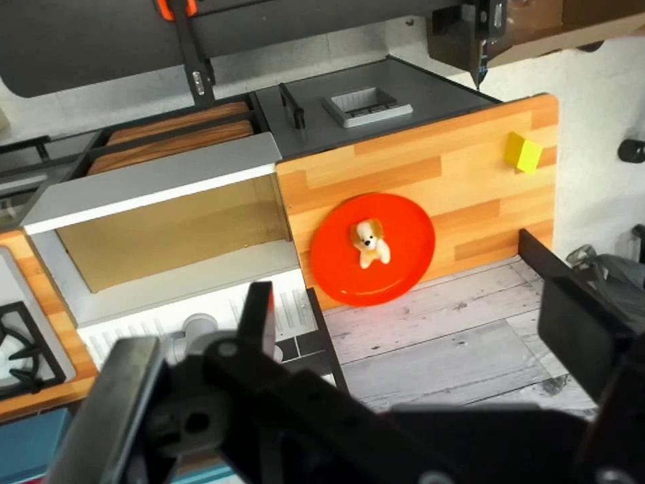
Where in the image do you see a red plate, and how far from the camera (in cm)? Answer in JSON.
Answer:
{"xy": [332, 268], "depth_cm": 70.9}

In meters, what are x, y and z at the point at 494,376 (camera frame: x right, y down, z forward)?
(0.205, 0.161, 0.586)

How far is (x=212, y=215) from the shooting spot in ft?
2.48

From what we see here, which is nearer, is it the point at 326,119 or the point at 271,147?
the point at 271,147

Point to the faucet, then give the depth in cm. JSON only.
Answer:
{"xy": [199, 327], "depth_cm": 70.7}

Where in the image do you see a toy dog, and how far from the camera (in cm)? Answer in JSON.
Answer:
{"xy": [369, 243], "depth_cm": 67.3}

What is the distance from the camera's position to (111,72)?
434 millimetres

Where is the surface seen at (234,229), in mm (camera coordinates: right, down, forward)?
(-139, -19, 774)

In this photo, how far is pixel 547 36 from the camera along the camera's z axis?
0.86 meters

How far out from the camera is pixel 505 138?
671 mm

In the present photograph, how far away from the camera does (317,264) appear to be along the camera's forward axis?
0.69 m

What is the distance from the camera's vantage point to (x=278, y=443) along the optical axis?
0.10m

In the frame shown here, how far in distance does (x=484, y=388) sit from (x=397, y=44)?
0.79 meters

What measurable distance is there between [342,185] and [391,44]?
1.843 feet

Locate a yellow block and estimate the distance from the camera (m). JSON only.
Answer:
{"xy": [523, 152], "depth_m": 0.661}

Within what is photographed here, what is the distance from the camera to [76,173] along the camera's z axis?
2.643ft

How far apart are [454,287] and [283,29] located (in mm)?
458

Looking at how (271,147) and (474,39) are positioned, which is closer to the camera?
(474,39)

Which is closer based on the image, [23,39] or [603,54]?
[23,39]

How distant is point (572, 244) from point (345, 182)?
1.03m

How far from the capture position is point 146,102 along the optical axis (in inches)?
41.80
